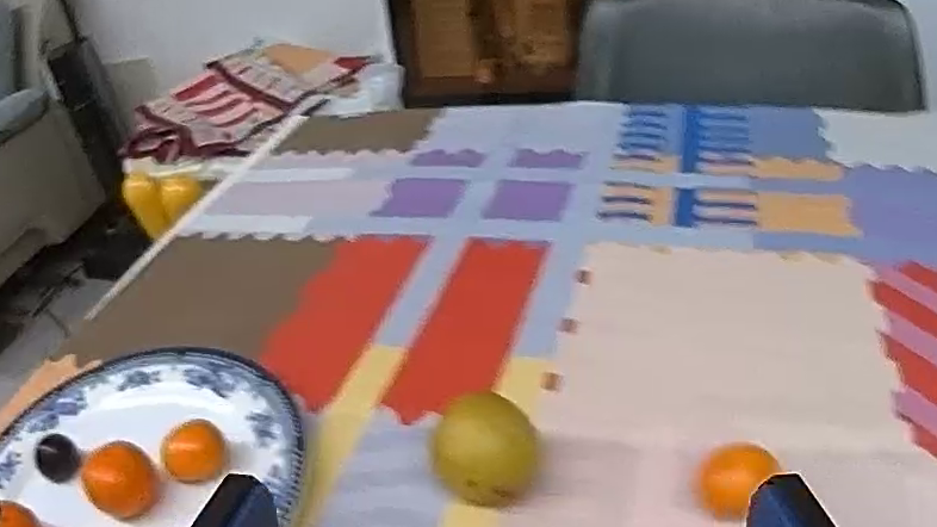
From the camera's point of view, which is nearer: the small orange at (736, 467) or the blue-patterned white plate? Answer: the small orange
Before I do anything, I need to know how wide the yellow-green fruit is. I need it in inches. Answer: 1.8 inches
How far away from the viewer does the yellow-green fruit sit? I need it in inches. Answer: 11.9 inches
